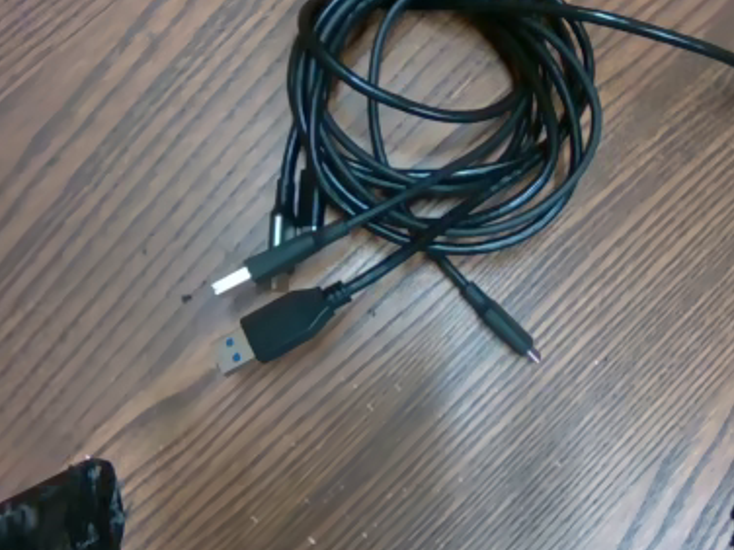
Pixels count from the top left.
The camera sees the coil seen at (572, 139) at a depth of 23.2 cm.
The estimated depth of the thin plug seen at (510, 332) from the camera is 24.1 cm.
The real-world distance between the black plug seen at (282, 330) and the coil seen at (572, 139) is approximately 12.7 cm.
As for the spot at (225, 77) and the black plug seen at (282, 330), the farther away is the spot at (225, 77).
In this image, the depth of the spot at (164, 387) is roughly 24.8 cm.
Along the camera's viewing axis, the spot at (241, 225) is 25.4 cm out.
The spot at (186, 316) has a depth from the camera of 25.1 cm.
The spot at (430, 385) lies at roughly 24.6 cm from the camera.
